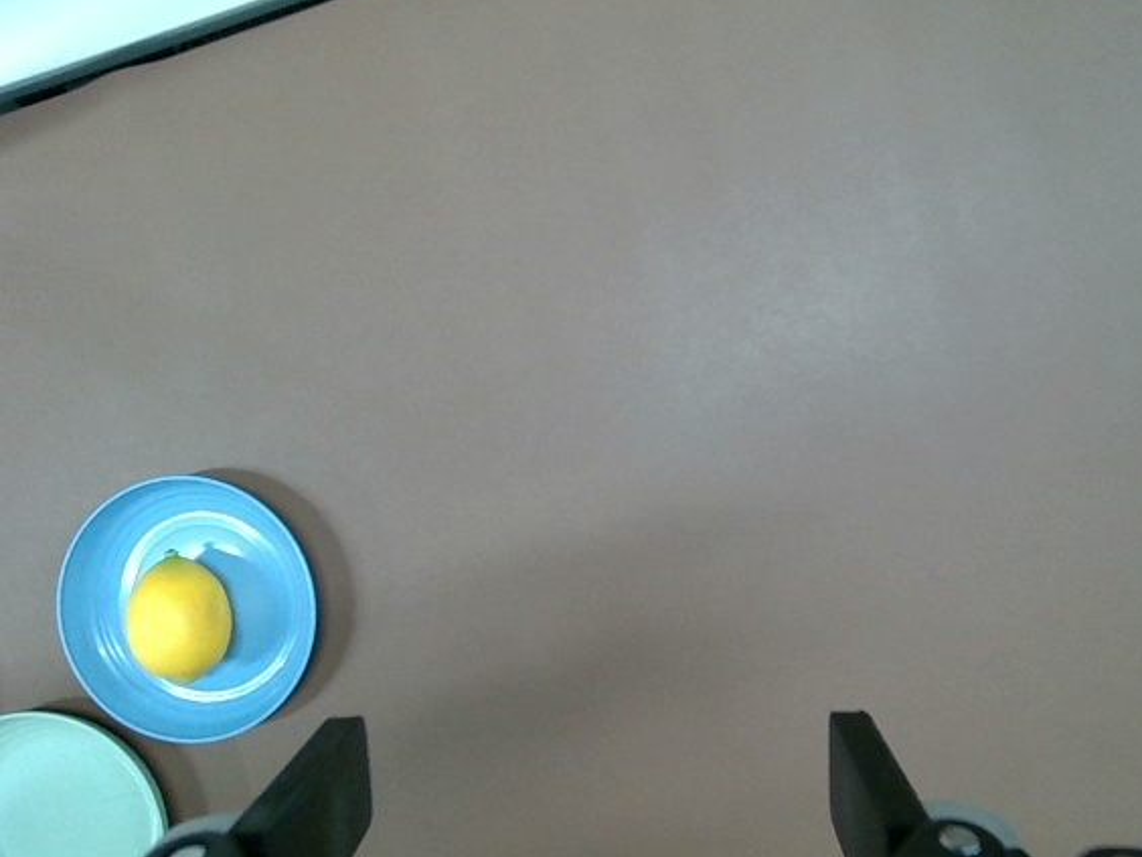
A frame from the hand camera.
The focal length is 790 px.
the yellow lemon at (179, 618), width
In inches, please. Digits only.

2.8

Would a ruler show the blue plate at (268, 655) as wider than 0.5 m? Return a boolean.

false

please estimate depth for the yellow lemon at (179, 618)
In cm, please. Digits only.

53.2

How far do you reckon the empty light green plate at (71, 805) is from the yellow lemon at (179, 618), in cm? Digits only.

20.9

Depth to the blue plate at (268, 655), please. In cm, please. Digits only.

58.0

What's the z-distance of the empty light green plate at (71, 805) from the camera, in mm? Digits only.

596

